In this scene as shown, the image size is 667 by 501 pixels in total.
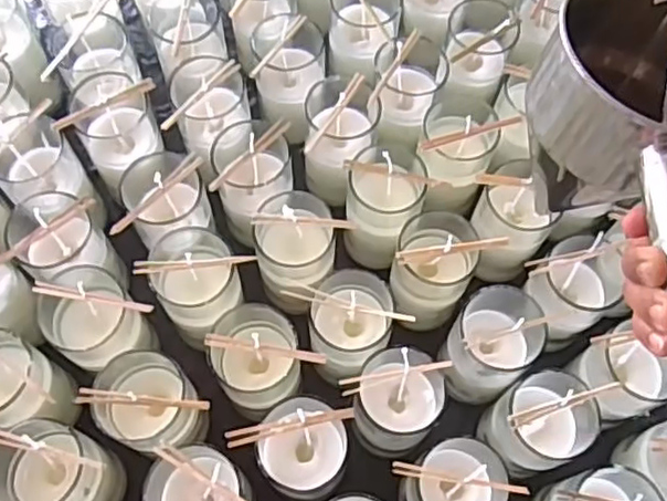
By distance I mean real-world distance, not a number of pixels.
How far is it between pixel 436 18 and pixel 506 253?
0.257 metres

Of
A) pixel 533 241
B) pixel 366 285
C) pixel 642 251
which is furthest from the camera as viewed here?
pixel 533 241

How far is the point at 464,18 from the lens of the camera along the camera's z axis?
0.746m

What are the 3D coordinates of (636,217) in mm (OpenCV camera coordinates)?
(168, -18, 388)

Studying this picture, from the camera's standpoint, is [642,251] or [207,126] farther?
[207,126]

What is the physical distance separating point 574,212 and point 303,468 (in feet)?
1.064

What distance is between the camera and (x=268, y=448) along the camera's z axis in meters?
0.537

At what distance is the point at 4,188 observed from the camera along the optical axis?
0.609 meters

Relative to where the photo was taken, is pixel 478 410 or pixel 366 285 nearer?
pixel 366 285

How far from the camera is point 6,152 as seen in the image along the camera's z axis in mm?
604

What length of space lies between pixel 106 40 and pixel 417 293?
0.388m

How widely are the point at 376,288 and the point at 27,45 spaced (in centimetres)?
41.3

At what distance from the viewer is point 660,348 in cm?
35.2

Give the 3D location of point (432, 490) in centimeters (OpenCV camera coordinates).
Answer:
(7.6, 18.5, 54.1)

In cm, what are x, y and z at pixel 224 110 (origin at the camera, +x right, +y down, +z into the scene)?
(-9.9, -12.8, 64.0)

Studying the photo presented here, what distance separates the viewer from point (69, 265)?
1.822 feet

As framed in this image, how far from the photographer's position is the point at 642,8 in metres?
0.410

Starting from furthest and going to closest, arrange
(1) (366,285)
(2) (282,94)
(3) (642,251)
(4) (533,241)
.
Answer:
(2) (282,94) > (4) (533,241) > (1) (366,285) > (3) (642,251)

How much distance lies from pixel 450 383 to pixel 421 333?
0.169 feet

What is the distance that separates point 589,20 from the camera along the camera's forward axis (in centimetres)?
42.2

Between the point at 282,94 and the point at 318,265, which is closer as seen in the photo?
the point at 318,265

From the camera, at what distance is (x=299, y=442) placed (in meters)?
0.547

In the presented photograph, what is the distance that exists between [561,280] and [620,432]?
5.86 inches
